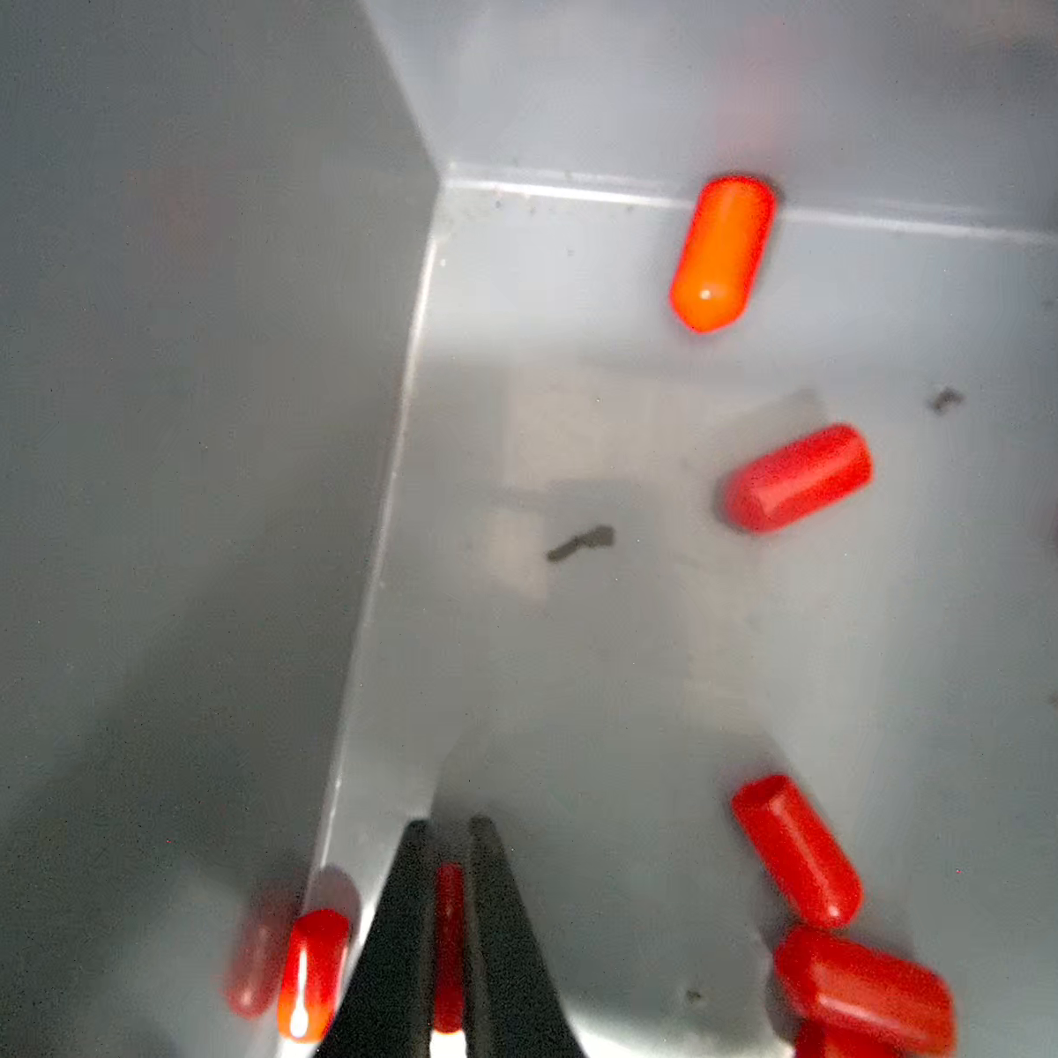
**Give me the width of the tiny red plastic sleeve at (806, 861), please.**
Approximately 0.011 meters

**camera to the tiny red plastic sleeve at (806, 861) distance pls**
Approximately 0.090 meters

